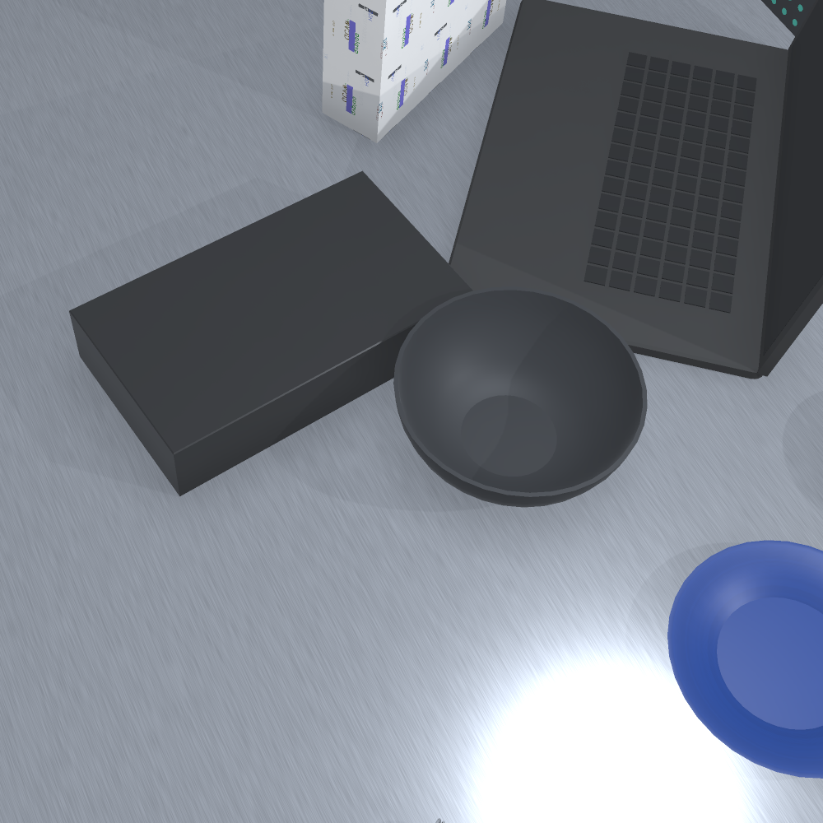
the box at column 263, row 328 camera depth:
34.9 inches.
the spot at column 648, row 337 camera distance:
37.8 inches.
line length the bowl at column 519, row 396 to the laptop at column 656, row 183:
9.3 inches.
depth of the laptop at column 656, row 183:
41.2 inches.
